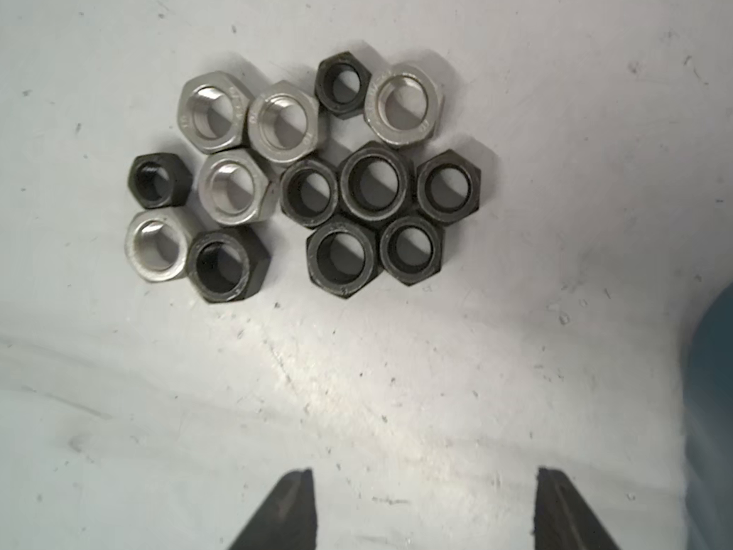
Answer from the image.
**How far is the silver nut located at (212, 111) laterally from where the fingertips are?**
8 cm left.

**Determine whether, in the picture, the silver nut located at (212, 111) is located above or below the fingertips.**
Above.

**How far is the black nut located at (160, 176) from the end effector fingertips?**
Around 14 cm.

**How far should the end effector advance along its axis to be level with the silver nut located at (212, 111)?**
Around 10 cm.

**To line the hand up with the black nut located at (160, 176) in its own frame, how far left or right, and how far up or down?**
10 cm left; 3 cm up.

